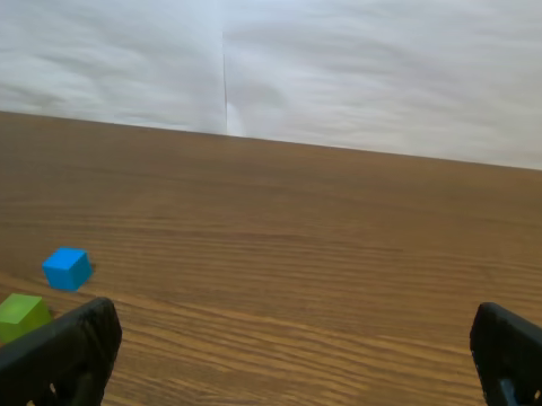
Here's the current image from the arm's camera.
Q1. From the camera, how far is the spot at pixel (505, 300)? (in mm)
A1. 335 millimeters

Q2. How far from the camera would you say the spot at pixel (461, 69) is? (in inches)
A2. 20.5 inches

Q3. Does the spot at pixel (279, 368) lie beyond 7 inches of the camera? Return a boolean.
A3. true

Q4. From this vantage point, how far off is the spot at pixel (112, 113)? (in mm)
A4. 702 millimeters

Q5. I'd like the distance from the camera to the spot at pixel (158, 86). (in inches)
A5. 25.6 inches

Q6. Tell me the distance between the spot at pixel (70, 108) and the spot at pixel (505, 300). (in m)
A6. 0.762 meters

